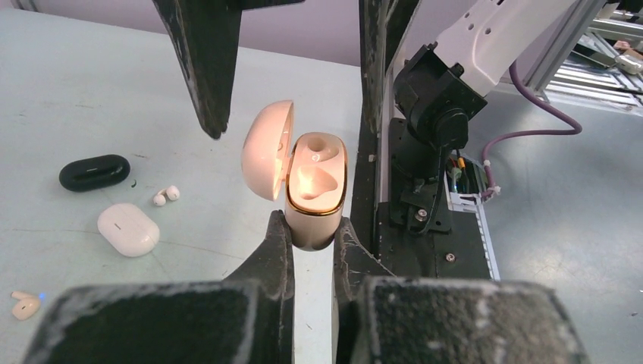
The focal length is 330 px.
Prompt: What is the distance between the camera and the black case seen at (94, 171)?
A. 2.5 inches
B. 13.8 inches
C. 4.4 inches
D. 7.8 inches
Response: B. 13.8 inches

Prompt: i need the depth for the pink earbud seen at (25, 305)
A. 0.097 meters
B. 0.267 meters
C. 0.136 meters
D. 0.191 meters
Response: B. 0.267 meters

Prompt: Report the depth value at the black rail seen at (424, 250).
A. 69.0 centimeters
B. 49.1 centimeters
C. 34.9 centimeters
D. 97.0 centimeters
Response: C. 34.9 centimeters

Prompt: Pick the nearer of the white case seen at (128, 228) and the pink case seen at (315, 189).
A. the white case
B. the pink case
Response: B. the pink case

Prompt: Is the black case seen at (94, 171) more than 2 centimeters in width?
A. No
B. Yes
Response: B. Yes

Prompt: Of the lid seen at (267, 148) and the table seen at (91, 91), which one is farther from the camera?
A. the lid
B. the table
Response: B. the table

